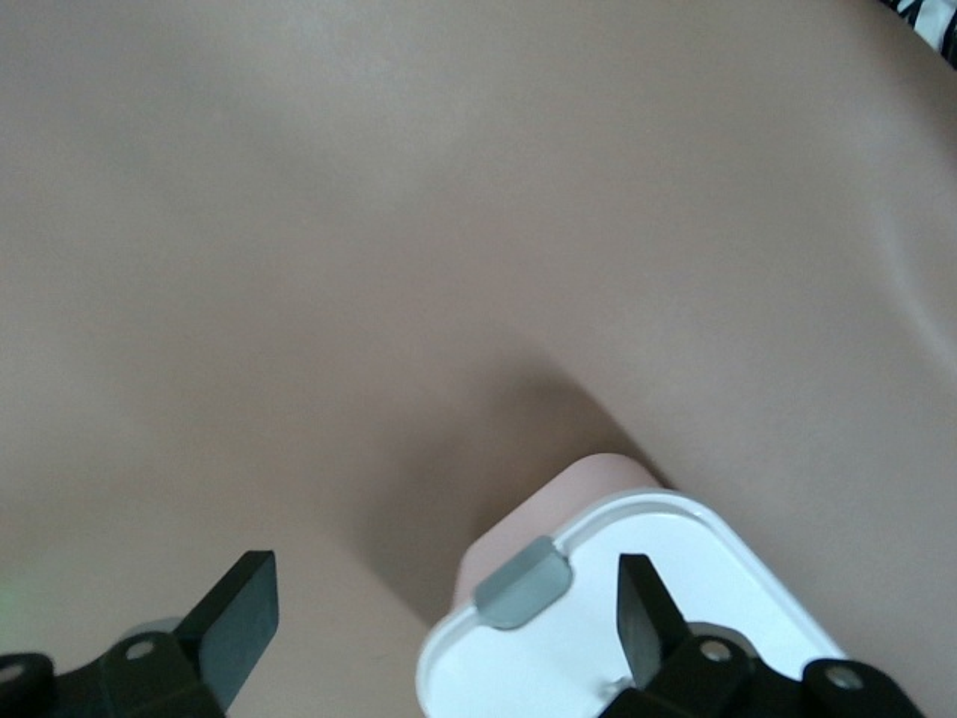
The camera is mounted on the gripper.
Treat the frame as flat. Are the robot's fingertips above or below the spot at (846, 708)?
above

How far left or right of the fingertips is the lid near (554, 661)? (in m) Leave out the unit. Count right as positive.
+0.06

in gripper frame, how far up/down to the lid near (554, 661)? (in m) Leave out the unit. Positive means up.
-0.15

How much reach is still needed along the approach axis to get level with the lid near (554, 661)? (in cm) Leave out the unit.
20

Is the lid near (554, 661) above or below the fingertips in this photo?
below

